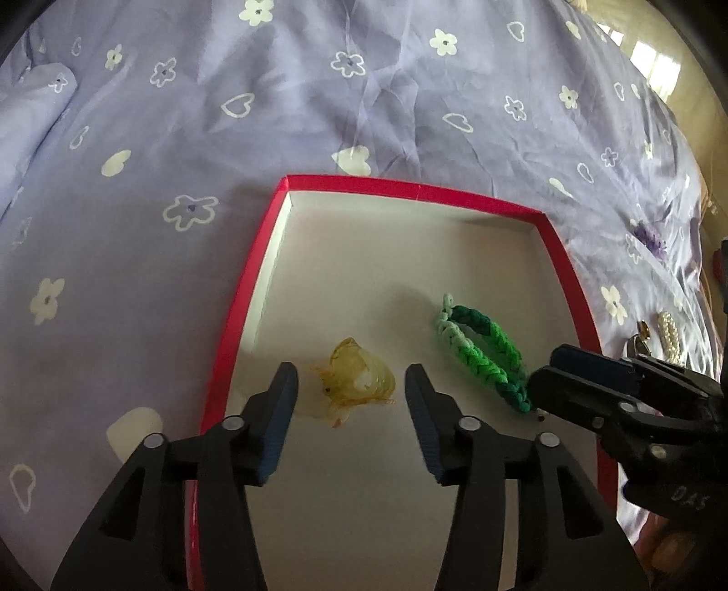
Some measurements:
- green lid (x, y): Not in the image.
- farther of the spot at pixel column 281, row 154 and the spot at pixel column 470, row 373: The spot at pixel column 281, row 154.
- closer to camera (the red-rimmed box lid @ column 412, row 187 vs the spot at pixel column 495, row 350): The spot at pixel column 495, row 350.
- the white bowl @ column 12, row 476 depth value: Not in the image.
